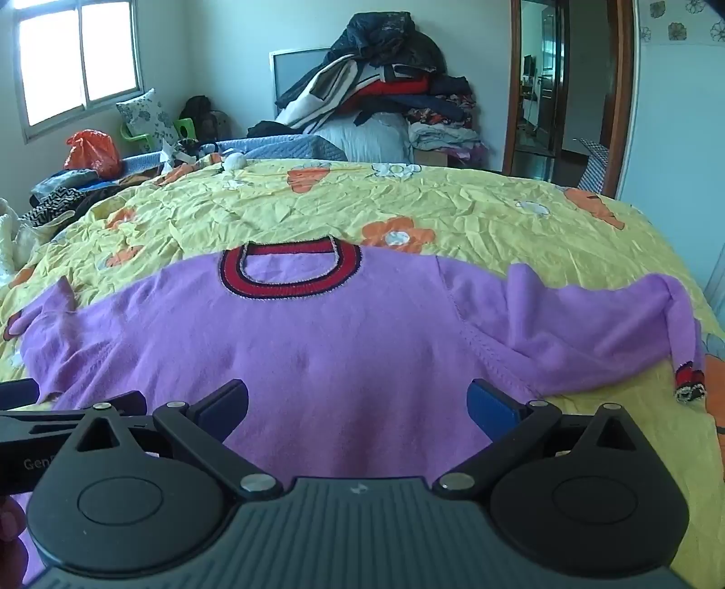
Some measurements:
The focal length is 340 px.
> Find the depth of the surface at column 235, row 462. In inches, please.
About 2.4in.
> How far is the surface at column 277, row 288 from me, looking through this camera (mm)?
About 359mm.
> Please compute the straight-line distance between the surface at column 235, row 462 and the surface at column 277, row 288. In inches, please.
About 12.1in.
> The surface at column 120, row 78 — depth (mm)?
About 1629mm.
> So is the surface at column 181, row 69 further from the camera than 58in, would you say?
Yep.
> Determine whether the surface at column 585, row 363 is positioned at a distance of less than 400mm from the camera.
Yep.
